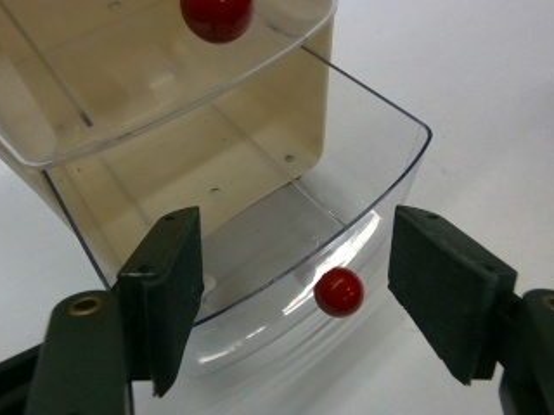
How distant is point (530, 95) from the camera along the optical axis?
260mm

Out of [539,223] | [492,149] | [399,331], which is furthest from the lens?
[492,149]

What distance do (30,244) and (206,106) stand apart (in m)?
0.134

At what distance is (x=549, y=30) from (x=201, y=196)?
1.000 feet

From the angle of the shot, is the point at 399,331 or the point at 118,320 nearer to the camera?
the point at 118,320

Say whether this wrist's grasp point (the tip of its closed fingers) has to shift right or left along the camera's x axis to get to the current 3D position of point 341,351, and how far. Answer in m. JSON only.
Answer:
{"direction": "right", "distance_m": 0.023}

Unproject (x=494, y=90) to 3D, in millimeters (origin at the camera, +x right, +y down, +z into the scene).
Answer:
(152, -82, 265)

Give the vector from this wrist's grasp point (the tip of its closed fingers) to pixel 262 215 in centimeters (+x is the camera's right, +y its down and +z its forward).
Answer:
(-1.5, -0.3, 10.4)

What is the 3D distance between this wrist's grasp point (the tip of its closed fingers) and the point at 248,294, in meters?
0.087

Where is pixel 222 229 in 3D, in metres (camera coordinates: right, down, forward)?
(-0.031, 0.012, 0.213)

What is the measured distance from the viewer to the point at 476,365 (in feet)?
0.233

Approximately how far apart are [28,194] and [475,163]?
0.278 meters

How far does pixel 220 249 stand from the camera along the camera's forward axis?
0.206 metres

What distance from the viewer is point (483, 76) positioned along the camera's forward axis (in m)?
0.274

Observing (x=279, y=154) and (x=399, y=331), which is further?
(x=279, y=154)

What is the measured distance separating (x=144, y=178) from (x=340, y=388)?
15.1cm

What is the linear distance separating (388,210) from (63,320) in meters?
0.184

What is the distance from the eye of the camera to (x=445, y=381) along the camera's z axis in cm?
16.4

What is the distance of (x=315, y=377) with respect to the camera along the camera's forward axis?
0.167 m

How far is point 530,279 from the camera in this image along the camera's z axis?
0.188 meters

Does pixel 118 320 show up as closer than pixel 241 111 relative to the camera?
Yes

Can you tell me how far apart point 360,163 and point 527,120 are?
4.56 inches

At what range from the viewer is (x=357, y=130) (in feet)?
0.823

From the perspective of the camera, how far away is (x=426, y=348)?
172 millimetres

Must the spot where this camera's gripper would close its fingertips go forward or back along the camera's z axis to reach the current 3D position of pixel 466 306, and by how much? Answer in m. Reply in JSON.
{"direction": "back", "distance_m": 0.043}

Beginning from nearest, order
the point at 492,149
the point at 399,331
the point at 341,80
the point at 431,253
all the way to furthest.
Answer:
the point at 431,253, the point at 399,331, the point at 492,149, the point at 341,80

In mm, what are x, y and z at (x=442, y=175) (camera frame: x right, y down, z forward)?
(98, -19, 226)
